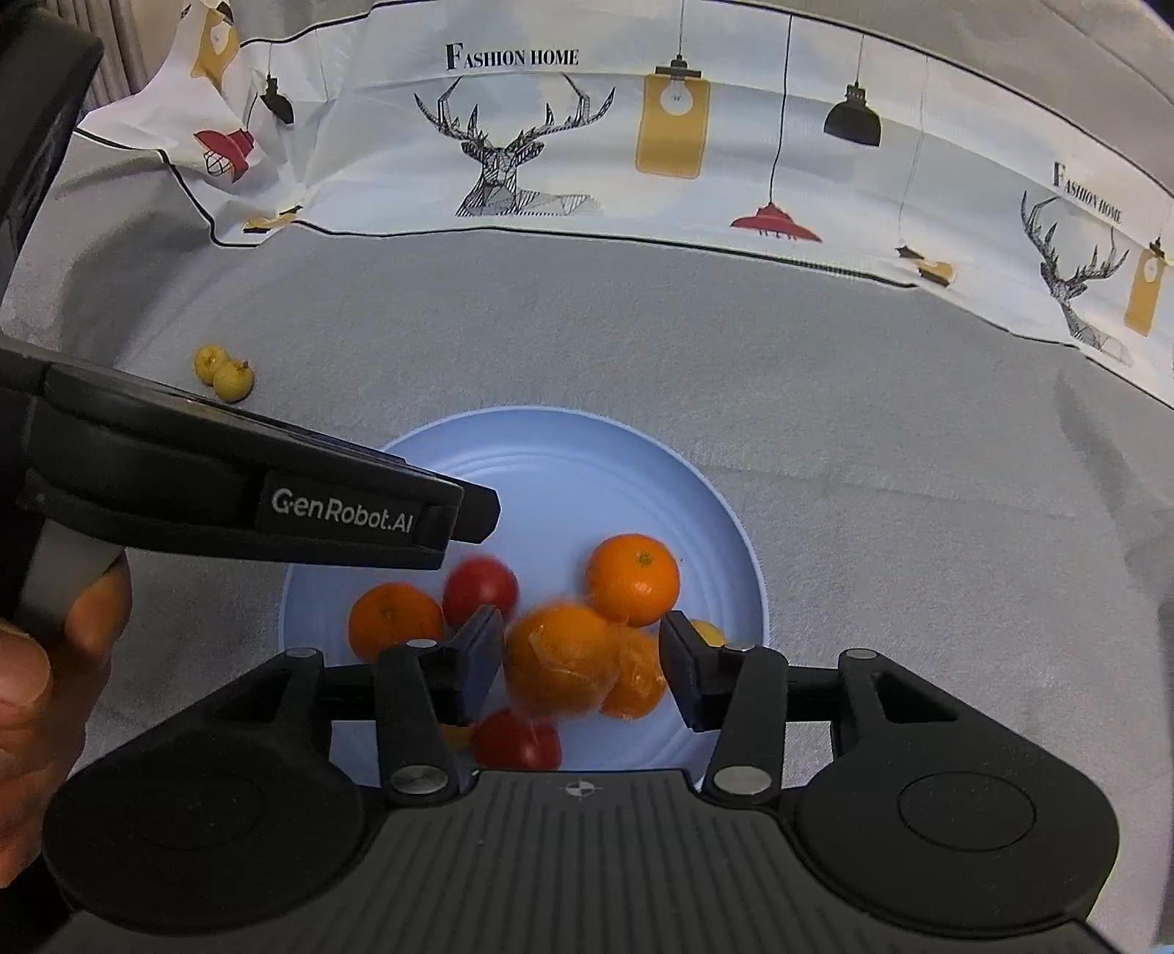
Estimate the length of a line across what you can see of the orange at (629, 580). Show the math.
Physical span ≈ 3.7 cm
Edges: (586, 580), (679, 580)
Span in the image = 679 − 586 = 93 px
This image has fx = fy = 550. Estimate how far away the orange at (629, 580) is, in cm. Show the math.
Distance = focal length × physical span ÷ span in the image = 550 × 3.7 ÷ 93 = 21.9 cm
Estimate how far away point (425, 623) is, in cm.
19.9
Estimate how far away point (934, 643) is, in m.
0.217
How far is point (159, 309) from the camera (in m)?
0.353
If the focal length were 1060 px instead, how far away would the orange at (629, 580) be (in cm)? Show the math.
Distance = focal length × physical span ÷ span in the image = 1060 × 3.7 ÷ 93 = 42.2 cm
